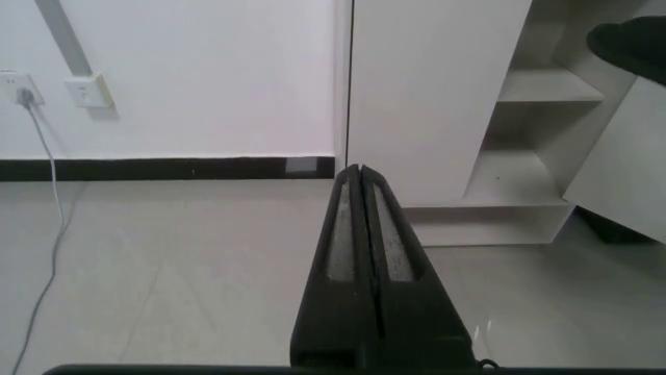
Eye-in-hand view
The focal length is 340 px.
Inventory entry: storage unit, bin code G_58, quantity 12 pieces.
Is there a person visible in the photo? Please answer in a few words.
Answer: No, nobody is visible.
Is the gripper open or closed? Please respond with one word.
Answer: Closed
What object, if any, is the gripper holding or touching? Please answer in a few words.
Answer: No object.
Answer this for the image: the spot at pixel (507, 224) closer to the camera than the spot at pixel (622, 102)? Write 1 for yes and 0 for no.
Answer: 0
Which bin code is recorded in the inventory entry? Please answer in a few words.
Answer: G_58
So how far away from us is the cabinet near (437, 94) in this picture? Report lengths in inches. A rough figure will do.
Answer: about 19 in
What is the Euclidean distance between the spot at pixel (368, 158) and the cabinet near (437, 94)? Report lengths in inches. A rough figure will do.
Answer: about 6 in
